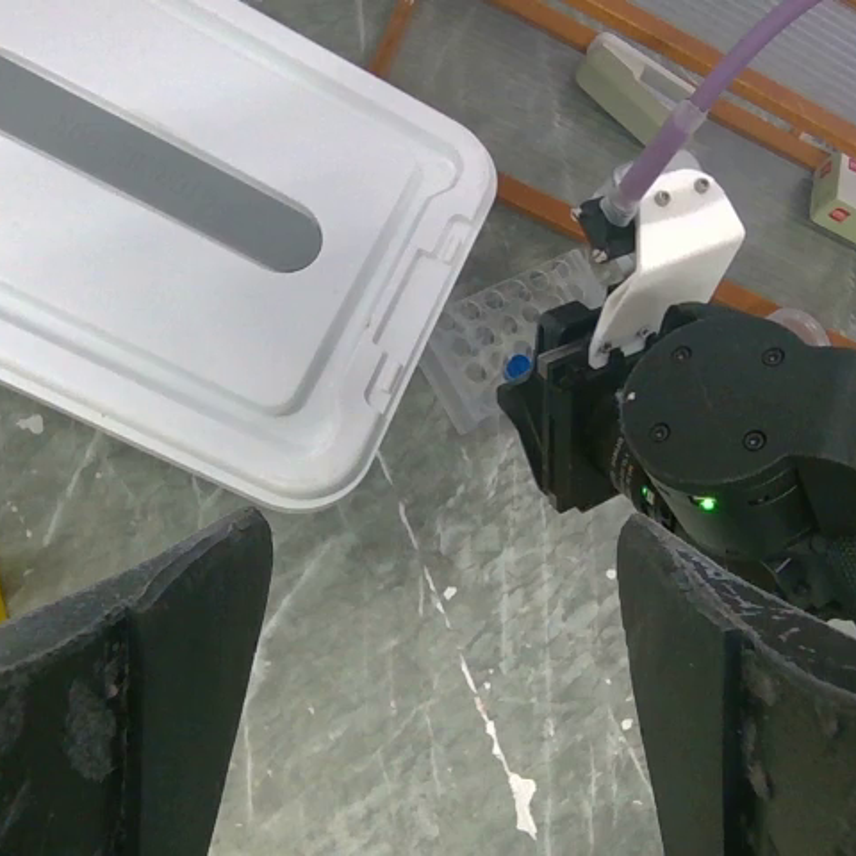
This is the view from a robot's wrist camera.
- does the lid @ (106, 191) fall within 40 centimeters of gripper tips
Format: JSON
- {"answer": true}
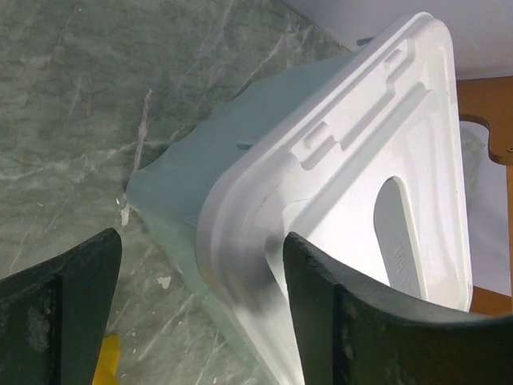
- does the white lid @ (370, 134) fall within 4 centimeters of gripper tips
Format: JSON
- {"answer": false}
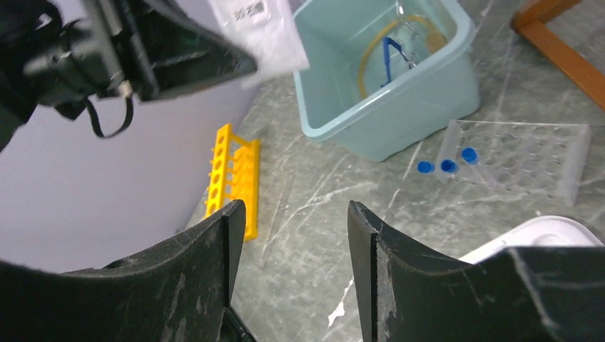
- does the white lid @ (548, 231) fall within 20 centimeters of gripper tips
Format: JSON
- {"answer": false}
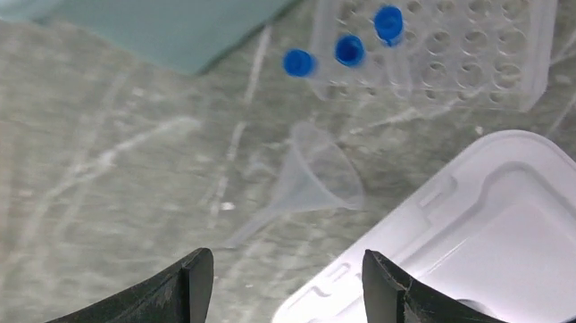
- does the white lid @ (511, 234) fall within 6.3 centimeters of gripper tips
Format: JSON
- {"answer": false}
